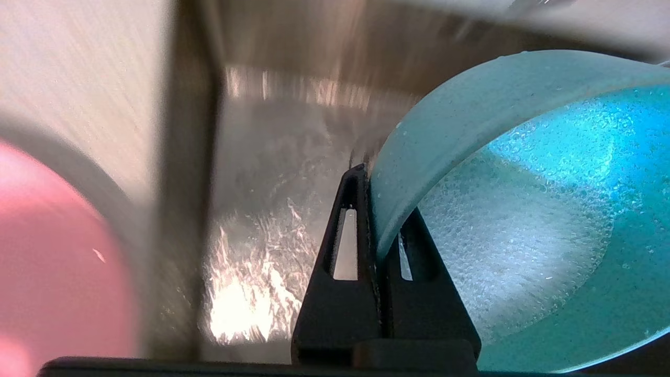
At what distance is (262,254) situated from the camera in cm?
42.0

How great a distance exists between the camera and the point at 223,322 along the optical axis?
40.2 centimetres

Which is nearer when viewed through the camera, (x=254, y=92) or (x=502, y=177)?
(x=502, y=177)

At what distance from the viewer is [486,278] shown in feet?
0.580

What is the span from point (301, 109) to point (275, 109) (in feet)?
0.108

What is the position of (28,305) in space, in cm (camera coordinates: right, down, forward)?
(-16.0, 5.8, 17.5)

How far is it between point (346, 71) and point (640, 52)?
0.320 meters

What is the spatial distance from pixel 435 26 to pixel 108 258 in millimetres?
340

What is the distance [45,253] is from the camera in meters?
0.177

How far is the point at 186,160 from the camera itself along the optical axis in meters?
0.304

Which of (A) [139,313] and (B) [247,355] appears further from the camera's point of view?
(B) [247,355]

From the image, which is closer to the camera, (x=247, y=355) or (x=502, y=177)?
(x=502, y=177)

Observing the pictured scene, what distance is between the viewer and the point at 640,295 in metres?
0.155

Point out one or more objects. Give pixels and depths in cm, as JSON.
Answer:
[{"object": "wet bowl", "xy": [523, 184], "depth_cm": 16.8}]

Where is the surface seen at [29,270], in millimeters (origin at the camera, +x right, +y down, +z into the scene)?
(-160, 40, 176)

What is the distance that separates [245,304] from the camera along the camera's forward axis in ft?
1.345

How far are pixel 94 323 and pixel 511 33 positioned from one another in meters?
0.420

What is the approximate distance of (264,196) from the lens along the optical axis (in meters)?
0.424
